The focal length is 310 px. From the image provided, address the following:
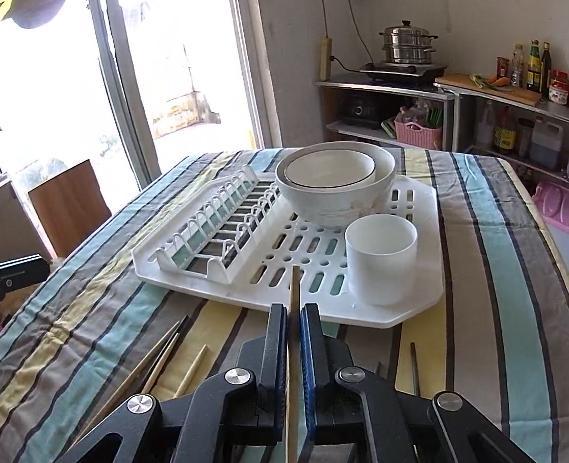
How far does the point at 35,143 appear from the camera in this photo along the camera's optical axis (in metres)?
0.917

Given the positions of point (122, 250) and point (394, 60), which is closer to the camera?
point (122, 250)

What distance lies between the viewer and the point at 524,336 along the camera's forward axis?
22.6 cm

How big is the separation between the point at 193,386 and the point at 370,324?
16.9 centimetres

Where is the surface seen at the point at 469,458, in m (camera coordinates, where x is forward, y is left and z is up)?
(0.044, -0.038, -0.047)

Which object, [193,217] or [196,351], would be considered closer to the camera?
[196,351]

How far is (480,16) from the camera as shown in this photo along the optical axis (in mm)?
1059

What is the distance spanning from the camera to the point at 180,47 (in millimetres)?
2052

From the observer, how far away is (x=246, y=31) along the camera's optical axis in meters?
1.260

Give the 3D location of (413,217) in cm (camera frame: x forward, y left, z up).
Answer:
(39.4, -17.1, 1.9)

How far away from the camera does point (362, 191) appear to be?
1.097 ft

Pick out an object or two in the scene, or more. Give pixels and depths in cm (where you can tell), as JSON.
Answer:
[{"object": "white cup", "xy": [381, 260], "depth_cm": 25.6}, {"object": "rack stand nested white bowls", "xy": [333, 183]}, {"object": "white dish rack", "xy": [423, 219], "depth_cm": 38.4}]

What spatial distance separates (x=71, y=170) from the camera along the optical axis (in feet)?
3.230

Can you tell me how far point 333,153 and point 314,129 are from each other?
1297 mm

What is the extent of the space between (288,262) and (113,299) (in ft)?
0.769

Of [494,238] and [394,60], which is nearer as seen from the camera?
[494,238]

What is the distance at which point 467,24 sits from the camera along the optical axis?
44.83 inches

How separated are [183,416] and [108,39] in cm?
135.8
